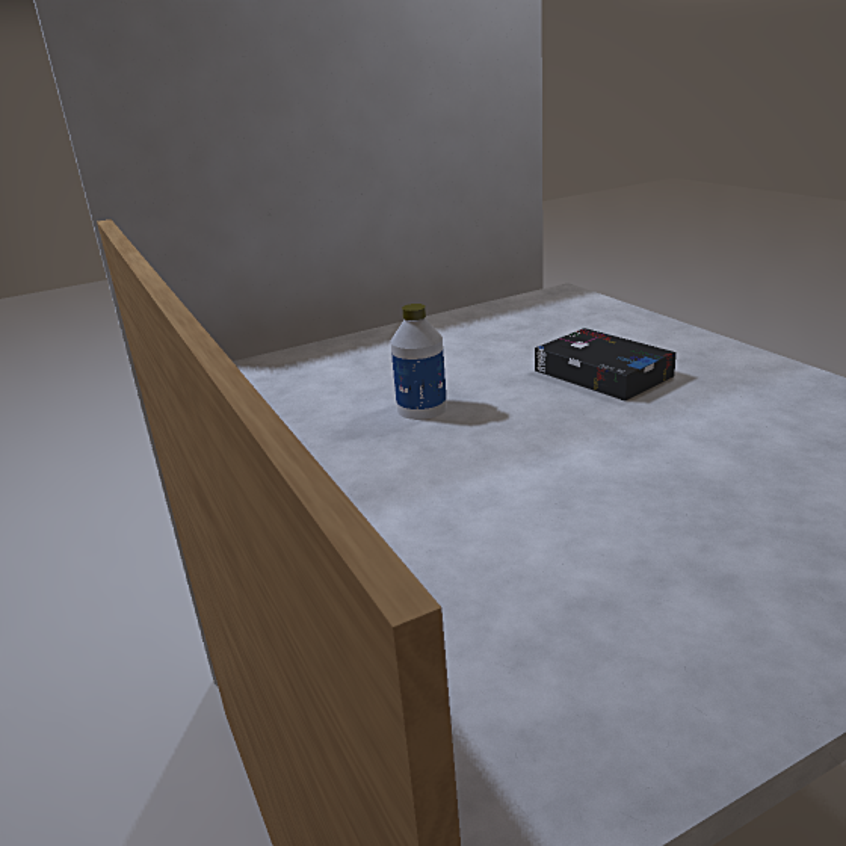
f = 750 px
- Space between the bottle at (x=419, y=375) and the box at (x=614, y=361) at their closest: 16.3 centimeters
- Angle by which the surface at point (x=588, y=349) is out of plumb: 90°
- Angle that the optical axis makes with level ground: 26°
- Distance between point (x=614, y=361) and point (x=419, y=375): 27.3 centimeters
